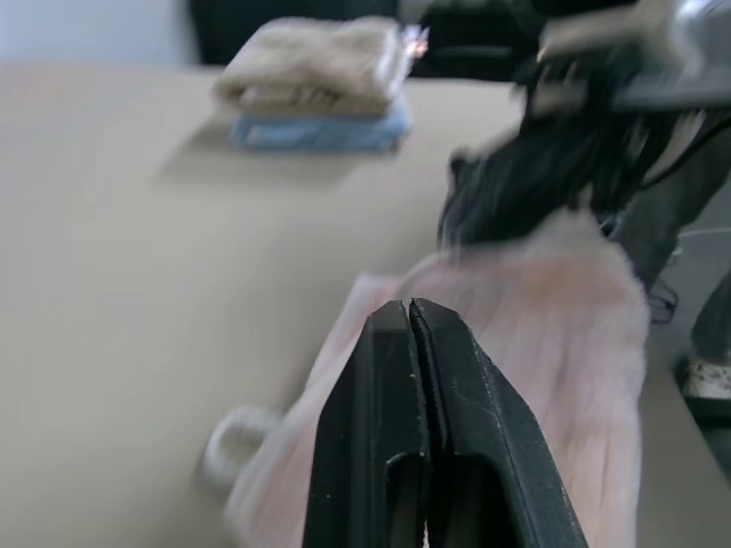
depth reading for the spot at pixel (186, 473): 18.1 cm
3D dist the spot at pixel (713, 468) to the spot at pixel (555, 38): 17.7 cm
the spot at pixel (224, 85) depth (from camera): 38.5 cm
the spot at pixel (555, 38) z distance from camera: 16.7 cm
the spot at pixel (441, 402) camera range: 6.4 cm
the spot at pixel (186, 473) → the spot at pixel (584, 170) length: 19.3 cm
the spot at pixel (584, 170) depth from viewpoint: 16.0 cm
